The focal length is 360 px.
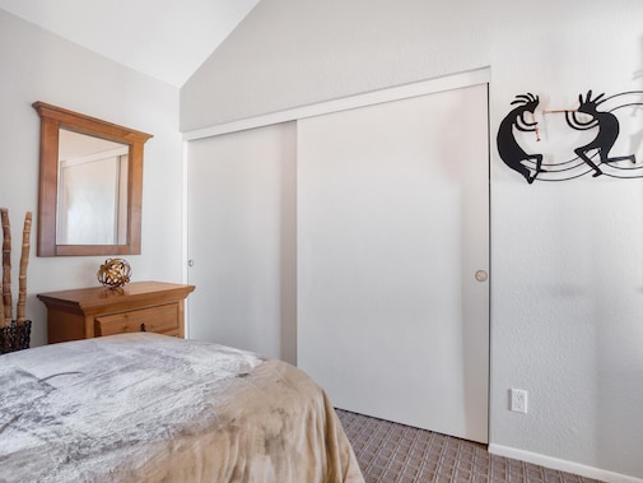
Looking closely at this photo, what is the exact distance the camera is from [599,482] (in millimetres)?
1611

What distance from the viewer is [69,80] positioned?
7.45 ft

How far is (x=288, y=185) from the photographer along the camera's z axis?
255cm

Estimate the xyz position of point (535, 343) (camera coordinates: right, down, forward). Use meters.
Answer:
(1.03, 0.49, 1.74)

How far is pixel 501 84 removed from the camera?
1825mm

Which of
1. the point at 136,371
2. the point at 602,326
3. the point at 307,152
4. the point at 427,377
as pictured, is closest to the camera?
the point at 136,371

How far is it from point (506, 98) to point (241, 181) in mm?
1820

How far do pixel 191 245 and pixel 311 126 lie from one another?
143 cm

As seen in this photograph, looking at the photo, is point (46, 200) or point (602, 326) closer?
point (602, 326)

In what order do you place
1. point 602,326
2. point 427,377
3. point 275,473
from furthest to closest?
point 427,377 → point 602,326 → point 275,473

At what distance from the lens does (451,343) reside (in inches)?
77.5

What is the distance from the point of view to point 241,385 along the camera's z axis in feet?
3.00

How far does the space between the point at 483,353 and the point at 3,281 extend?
2.57m

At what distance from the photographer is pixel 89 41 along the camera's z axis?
91.3 inches

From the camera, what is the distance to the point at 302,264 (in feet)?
7.92

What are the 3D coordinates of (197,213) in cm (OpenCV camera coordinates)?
(-103, -23, 296)

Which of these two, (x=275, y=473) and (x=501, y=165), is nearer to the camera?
(x=275, y=473)

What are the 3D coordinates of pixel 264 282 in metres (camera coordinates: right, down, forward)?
(-0.43, 0.30, 2.65)

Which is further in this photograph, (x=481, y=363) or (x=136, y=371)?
(x=481, y=363)

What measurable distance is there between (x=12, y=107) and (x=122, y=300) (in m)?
1.26

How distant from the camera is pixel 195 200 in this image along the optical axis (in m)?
2.98

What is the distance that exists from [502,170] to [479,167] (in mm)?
119

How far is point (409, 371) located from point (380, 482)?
25.0 inches
